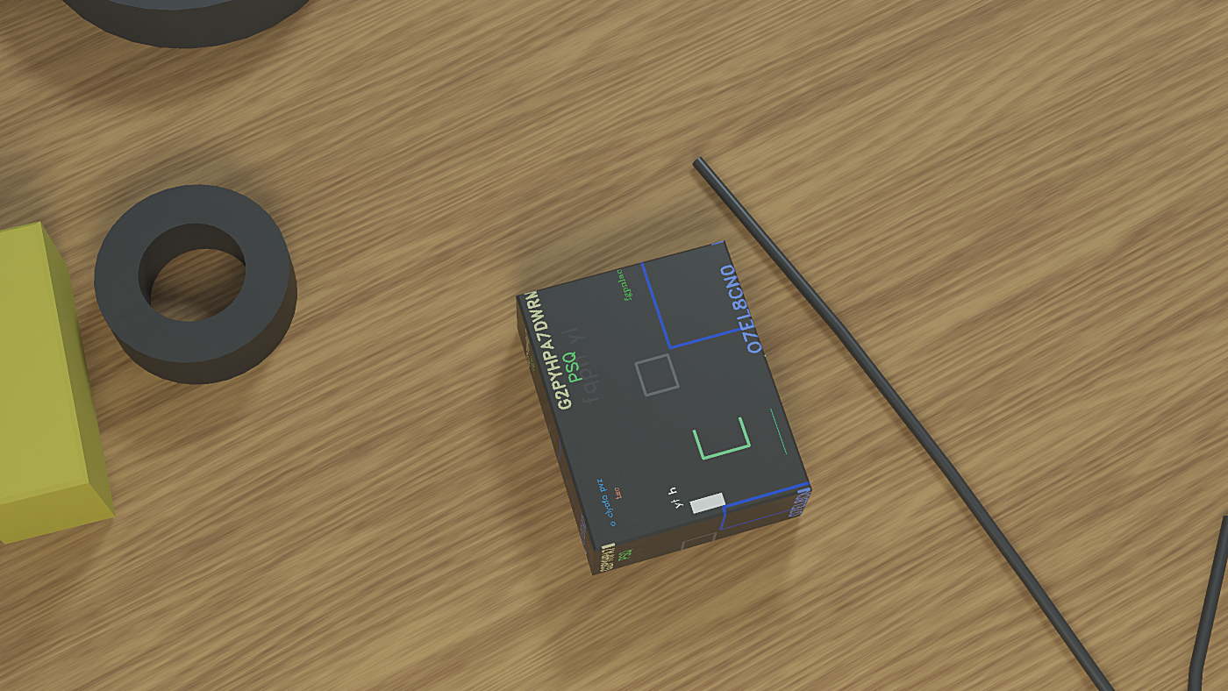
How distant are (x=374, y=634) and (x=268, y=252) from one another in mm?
119

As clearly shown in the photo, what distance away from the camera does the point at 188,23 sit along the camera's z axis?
0.601m

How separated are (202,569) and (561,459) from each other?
0.361 feet

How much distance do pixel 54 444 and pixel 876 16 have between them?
29.6 centimetres

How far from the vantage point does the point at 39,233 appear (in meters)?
0.551

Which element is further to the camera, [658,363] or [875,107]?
[875,107]

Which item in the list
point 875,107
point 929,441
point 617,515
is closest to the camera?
point 617,515

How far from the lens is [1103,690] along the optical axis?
1.790ft

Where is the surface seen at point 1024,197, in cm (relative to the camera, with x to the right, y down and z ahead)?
(13.1, -4.7, 60.5)

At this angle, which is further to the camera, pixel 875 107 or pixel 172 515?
pixel 875 107

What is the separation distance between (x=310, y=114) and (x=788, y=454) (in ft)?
0.633

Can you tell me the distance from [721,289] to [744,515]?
0.068m

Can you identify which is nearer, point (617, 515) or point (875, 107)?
point (617, 515)

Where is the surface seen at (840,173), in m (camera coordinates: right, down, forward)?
(0.073, -0.055, 0.606)

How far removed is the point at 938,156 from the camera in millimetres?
610

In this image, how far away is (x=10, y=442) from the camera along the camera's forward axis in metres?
0.527

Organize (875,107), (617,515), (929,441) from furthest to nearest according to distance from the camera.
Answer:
(875,107), (929,441), (617,515)

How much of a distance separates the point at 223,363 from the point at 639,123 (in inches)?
6.06

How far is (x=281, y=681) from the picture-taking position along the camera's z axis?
54.3 centimetres

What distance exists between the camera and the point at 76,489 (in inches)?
20.77

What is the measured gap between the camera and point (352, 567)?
555mm

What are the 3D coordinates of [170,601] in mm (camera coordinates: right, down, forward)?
(-129, 74, 550)

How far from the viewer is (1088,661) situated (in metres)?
0.548
